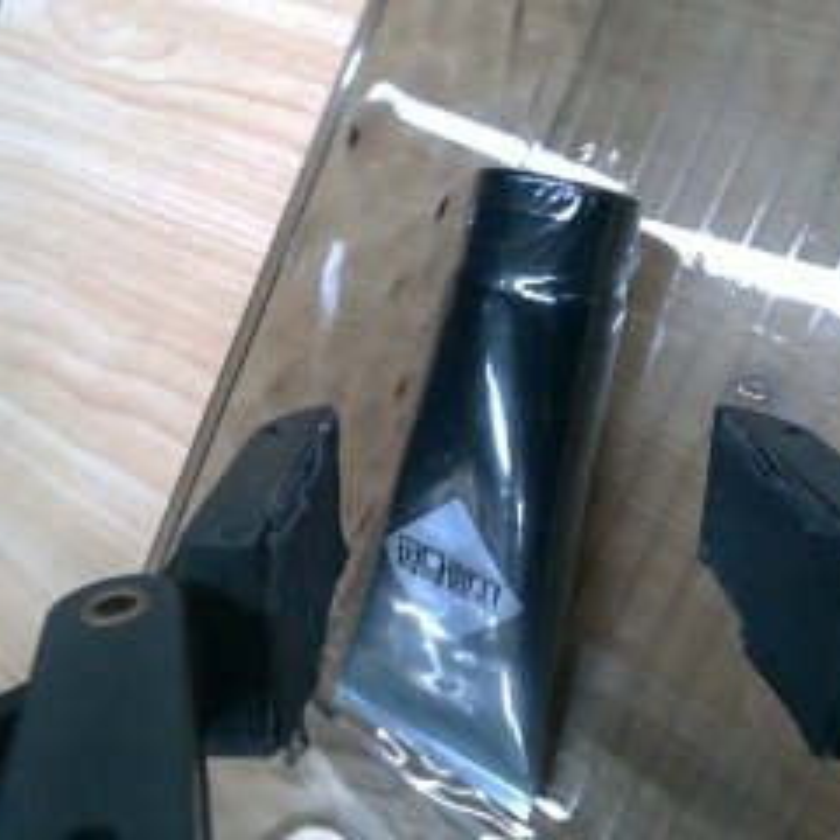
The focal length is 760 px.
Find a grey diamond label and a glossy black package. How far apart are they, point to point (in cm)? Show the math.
Grey diamond label: at (439, 558), depth ~ 17.5 cm
Glossy black package: at (449, 663), depth ~ 18.1 cm
Gap across the image ~ 2.6 cm
Depth gap = 18.1 - 17.5 = 0.6 cm
Straight-line distance = sqrt(gap across the image**2 + depth gap**2) = sqrt(2.6**2 + 0.6**2) = 2.7 cm
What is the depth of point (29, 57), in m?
0.29
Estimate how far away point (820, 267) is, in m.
0.17
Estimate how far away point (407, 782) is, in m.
0.21
